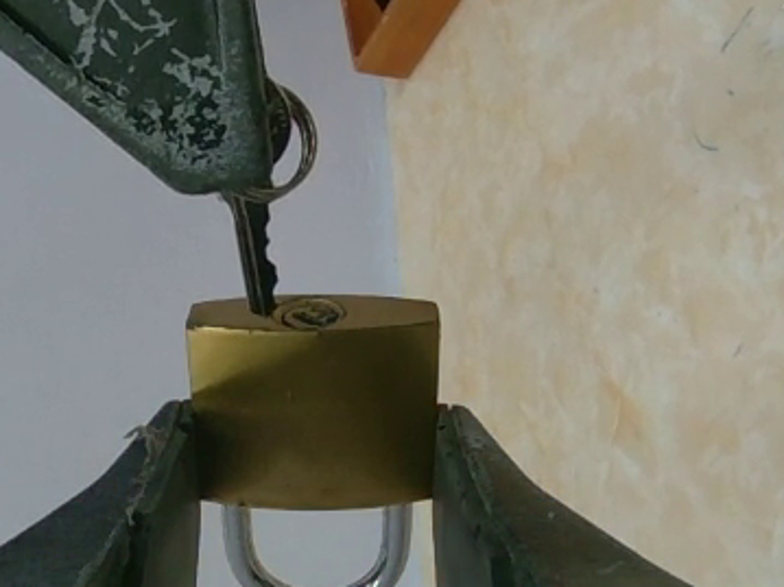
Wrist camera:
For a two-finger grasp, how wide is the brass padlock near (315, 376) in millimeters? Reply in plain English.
The breadth of the brass padlock near (315, 376) is about 35 millimetres.

